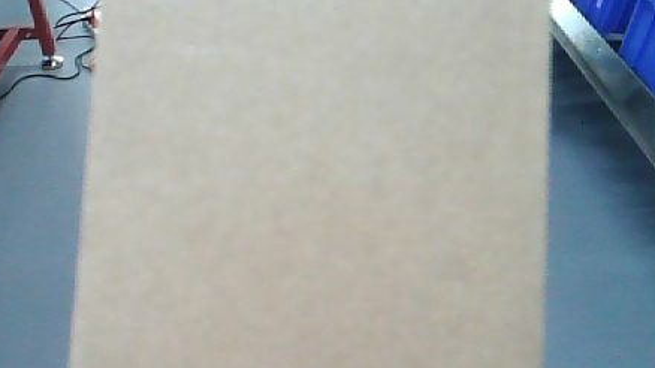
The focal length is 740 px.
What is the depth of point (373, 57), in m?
0.081
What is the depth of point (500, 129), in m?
0.080
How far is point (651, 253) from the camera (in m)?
1.465
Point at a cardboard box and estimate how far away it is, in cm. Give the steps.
Position in the image: (304, 280)
Endpoints: (79, 258), (545, 268)
Size in the image = sqrt((545 - 79)^2 + (268 - 258)^2) = 466 px
Actual size ≈ 5.0 cm
Depth = focal length * actual size / size in the image = 740 * 5.0 / 466 = 7.9 cm
